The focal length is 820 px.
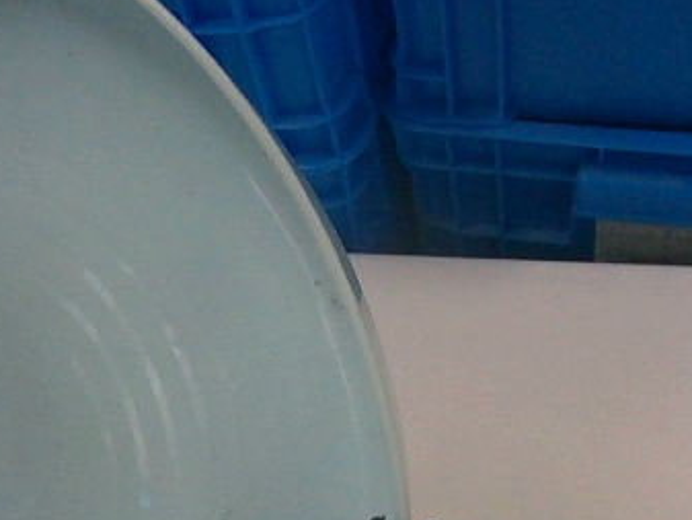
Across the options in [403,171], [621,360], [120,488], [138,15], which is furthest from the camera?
[403,171]

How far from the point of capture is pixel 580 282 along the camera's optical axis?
1.371ft

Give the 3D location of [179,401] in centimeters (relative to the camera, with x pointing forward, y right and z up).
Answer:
(12.4, -2.6, -2.2)

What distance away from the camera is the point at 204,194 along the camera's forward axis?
117mm

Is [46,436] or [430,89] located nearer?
[46,436]

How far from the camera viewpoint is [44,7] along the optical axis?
120 millimetres

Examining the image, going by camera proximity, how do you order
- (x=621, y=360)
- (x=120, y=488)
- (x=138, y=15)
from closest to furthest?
(x=138, y=15)
(x=120, y=488)
(x=621, y=360)

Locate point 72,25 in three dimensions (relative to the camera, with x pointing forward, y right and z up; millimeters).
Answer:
(120, -39, 33)

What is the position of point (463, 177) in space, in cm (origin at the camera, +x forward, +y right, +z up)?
(45.9, 6.4, 4.4)

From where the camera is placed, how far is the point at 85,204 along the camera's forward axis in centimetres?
12.8

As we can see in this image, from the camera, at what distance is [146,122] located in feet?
0.39

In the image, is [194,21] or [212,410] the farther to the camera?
[194,21]

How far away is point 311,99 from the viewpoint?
1.347ft

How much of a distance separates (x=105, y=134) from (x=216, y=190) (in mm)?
21

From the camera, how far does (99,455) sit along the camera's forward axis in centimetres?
13.3

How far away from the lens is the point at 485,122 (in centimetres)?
42.8

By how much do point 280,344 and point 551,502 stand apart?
0.841 feet

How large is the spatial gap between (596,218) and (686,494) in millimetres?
158

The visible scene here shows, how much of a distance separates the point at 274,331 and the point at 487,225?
37.6 centimetres

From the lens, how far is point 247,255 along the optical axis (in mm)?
115

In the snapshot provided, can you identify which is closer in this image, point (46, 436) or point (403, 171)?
point (46, 436)

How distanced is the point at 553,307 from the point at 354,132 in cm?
13.4

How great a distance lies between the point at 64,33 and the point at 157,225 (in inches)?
1.17
